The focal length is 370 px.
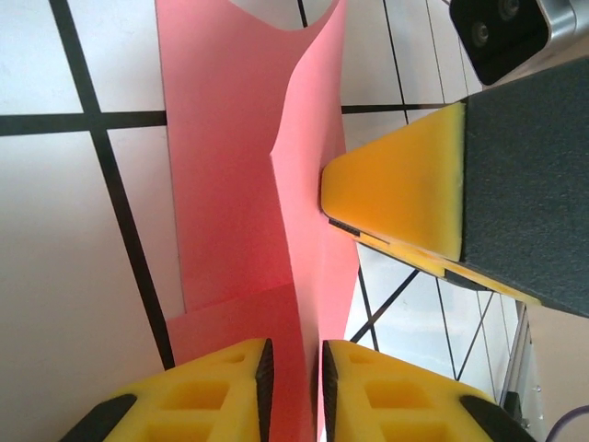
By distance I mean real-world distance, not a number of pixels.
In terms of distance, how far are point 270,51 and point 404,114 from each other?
0.13 meters

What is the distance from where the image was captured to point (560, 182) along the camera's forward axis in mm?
76

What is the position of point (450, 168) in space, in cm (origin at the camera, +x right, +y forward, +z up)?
(3.4, 7.9, 1.2)

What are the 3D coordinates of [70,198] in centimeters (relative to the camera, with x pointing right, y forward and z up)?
(-4.7, 7.7, 0.5)

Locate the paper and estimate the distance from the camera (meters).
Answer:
(230, 166), 0.113 meters

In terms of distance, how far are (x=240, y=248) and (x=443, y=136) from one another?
0.06 metres

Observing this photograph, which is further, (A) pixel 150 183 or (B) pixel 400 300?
(B) pixel 400 300

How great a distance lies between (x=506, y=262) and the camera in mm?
78

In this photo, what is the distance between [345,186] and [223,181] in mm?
37

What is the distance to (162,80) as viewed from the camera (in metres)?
0.10

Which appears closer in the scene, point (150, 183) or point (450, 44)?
point (150, 183)

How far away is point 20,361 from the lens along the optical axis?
0.07 meters

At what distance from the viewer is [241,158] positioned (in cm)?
11.7

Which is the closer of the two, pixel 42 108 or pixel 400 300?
pixel 42 108

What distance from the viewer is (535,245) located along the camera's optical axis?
77 mm

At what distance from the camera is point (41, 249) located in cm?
7.2

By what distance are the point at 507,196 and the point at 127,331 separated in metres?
0.09

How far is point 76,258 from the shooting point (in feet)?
0.25
